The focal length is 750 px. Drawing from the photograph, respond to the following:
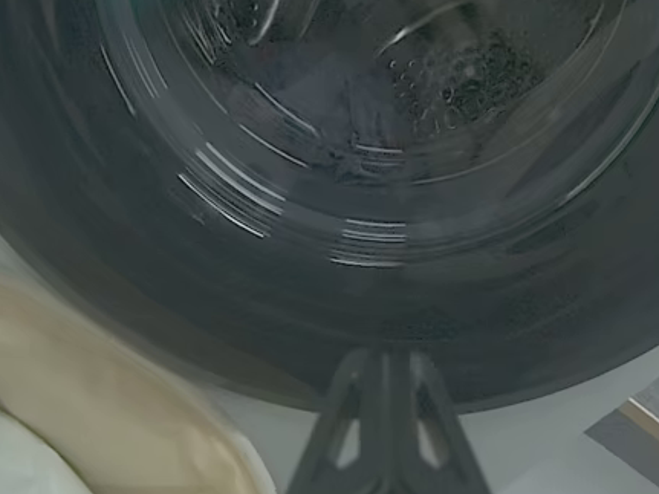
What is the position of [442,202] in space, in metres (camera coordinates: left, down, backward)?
(-0.069, -0.027, -0.464)

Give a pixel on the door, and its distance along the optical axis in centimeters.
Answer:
[410,60], 43.8 centimeters

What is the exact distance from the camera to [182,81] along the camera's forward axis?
449 mm

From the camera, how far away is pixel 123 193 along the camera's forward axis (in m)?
0.437

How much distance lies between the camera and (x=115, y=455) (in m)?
0.542

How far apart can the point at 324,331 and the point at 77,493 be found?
227 millimetres

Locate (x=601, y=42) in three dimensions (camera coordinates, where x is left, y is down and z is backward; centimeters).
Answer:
(-14.5, -11.0, -39.9)

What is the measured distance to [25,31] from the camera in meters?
0.401

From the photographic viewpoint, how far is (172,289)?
0.451m

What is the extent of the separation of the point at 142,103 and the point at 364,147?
13.0 cm

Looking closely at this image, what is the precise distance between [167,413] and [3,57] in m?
0.248

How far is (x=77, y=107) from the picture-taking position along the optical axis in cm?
42.2

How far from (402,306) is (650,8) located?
21.4cm

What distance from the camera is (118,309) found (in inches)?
18.01

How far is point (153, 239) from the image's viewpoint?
44.4 cm
